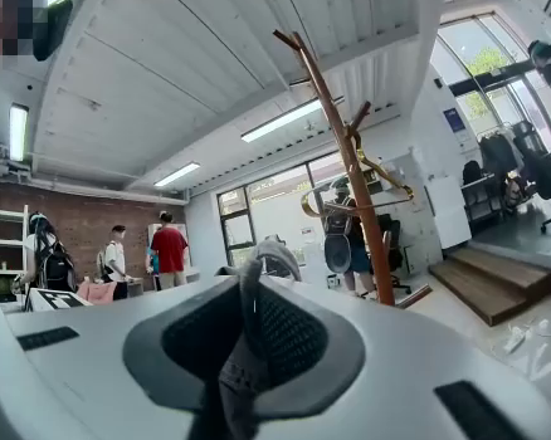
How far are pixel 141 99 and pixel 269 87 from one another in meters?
1.587

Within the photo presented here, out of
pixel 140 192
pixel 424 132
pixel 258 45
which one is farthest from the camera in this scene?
pixel 140 192

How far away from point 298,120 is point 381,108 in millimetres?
1738

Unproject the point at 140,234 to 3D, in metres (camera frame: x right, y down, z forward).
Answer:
(-3.145, 0.455, 3.868)

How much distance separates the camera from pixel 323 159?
3.839 meters

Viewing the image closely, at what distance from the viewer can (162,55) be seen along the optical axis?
1.171 metres

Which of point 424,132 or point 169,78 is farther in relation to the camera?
point 424,132

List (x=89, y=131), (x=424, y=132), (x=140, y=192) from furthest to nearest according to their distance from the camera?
(x=140, y=192) → (x=424, y=132) → (x=89, y=131)

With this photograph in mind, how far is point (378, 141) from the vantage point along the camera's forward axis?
3.203m

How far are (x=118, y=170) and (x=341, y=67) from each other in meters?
4.142

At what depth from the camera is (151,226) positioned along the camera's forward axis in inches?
159.53

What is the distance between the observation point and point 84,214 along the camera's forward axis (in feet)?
9.087

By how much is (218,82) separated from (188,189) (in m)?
3.795

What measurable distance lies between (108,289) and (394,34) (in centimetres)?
472.2

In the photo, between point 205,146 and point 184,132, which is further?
point 205,146

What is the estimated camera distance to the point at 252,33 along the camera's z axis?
3.758 ft

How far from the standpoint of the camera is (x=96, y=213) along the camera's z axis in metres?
2.990

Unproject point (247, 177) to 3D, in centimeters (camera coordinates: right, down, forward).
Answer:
(-67.7, -100.5, 444.0)

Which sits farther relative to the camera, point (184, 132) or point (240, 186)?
point (240, 186)

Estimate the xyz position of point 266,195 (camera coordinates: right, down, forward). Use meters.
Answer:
(-0.216, -0.565, 4.394)

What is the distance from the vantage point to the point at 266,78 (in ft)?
6.086

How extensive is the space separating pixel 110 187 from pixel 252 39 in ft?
13.647

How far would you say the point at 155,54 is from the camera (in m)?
1.125
